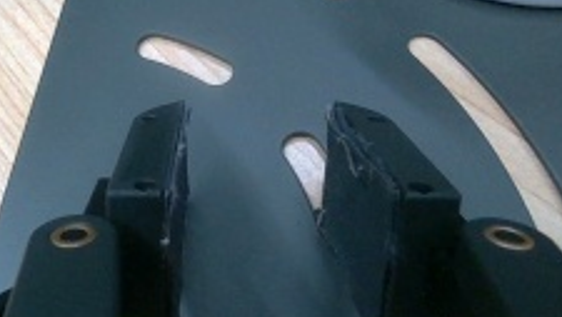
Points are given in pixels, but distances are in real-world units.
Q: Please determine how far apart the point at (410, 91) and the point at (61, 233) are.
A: 3.4 inches
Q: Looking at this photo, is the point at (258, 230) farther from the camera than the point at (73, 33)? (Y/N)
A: N
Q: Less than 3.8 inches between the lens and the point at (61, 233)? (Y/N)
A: Y
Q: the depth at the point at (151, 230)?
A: 2.7 inches
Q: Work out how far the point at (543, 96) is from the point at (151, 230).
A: 3.8 inches
